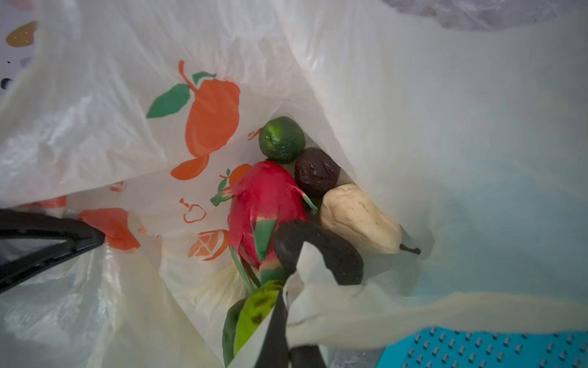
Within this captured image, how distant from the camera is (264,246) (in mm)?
190

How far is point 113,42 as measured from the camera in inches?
3.04

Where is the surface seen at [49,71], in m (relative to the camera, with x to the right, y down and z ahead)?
(-0.084, -0.036, 0.071)

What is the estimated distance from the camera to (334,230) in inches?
8.29

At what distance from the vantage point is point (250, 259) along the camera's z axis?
0.201 metres

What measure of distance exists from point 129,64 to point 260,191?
0.138m

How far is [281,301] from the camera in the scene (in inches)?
3.26

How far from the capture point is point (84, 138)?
0.273ft

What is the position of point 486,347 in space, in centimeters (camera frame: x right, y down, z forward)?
(19.2, 15.1, 19.9)

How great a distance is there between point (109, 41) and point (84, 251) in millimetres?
95

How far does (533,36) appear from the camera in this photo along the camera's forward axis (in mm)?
237

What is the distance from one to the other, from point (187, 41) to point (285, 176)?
142 millimetres

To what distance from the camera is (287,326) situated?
0.230 ft

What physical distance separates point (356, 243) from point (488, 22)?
1.007ft

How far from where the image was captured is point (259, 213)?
197 millimetres

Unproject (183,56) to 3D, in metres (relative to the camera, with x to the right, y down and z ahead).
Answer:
(-0.045, -0.050, 0.087)
